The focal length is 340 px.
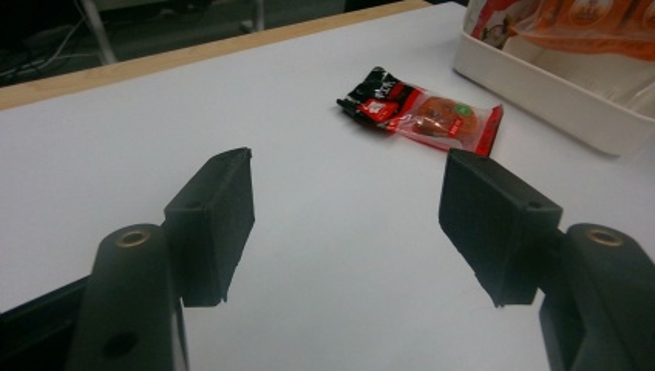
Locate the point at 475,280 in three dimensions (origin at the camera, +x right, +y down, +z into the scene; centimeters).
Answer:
(10.2, 6.5, 23.1)

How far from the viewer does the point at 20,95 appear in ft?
1.064

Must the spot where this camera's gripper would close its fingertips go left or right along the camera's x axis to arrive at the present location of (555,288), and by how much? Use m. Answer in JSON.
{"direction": "right", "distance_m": 0.045}

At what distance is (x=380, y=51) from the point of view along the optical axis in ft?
1.477

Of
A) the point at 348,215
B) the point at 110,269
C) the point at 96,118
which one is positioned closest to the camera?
the point at 110,269

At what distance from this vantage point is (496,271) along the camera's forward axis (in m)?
0.082

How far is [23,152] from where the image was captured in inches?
10.42

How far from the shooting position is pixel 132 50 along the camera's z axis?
1.639 meters

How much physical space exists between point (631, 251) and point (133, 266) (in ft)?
0.318

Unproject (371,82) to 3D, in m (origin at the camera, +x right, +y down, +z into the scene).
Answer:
(0.049, -0.116, 0.378)

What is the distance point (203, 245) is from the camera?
0.073 m

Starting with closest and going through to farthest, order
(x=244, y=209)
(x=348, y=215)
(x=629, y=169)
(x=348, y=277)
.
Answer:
1. (x=244, y=209)
2. (x=348, y=277)
3. (x=348, y=215)
4. (x=629, y=169)

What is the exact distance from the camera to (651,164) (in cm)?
34.1

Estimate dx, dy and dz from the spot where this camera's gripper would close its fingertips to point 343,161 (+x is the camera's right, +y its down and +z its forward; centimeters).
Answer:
(1.0, -1.7, 18.9)

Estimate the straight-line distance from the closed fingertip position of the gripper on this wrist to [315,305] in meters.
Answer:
0.127

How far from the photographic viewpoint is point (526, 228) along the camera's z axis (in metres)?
0.074

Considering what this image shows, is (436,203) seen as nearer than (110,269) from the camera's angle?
No

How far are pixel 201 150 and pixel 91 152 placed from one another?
0.086 metres

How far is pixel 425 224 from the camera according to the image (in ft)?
0.849

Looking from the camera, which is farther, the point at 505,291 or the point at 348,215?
the point at 348,215

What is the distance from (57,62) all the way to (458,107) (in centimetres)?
183.1

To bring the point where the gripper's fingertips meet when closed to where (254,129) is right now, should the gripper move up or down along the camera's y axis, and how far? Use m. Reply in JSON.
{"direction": "up", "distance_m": 0.049}

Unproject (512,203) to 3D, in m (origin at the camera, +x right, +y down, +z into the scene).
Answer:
(0.043, 0.004, 0.077)

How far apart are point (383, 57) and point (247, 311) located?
0.362 metres

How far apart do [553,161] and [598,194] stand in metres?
0.047

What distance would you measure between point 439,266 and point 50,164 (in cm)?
30.5

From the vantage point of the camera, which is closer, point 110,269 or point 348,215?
point 110,269
